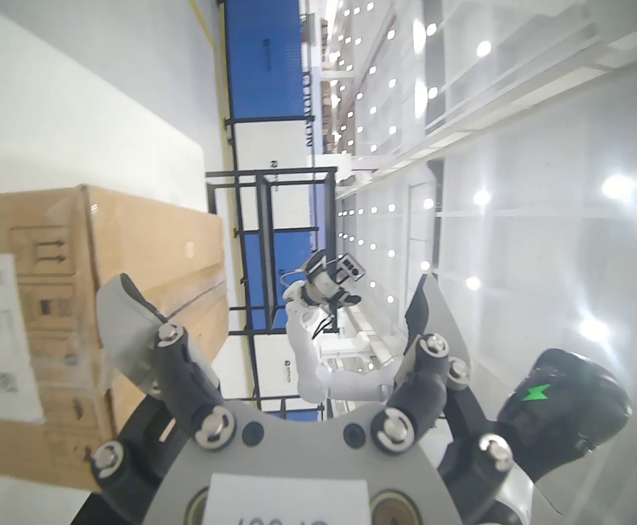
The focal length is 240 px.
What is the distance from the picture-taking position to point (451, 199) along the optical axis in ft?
17.503

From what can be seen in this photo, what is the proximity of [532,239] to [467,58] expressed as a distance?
3331mm

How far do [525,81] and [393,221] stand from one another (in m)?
3.715

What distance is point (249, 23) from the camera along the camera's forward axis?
101.90 inches

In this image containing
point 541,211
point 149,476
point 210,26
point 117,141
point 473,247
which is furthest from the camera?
point 473,247

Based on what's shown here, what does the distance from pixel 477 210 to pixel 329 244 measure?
200.29 inches

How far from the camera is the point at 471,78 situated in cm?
394.2

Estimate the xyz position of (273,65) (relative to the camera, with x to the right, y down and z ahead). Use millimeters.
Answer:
(-366, -2376, 2718)

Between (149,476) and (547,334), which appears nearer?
(149,476)

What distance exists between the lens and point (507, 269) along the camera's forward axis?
438.3cm

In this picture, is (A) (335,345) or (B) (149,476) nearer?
(B) (149,476)

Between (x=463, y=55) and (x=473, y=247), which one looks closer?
(x=463, y=55)

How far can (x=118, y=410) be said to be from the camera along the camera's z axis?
0.534ft

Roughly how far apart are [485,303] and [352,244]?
12.217 feet

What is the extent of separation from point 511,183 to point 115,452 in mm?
5882

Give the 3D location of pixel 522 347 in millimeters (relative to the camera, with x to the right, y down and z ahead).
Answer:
(3977, 1467, 4112)

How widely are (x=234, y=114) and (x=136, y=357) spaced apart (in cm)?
344.6

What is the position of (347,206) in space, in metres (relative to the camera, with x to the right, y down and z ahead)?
(1.309, -1.845, 7.314)

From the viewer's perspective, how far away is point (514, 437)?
1.441 feet

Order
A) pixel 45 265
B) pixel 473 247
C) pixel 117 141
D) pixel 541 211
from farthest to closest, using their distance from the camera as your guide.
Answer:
1. pixel 473 247
2. pixel 541 211
3. pixel 117 141
4. pixel 45 265

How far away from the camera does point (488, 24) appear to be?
3.232 metres

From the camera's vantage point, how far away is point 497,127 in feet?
14.253

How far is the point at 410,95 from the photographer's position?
4.986 meters
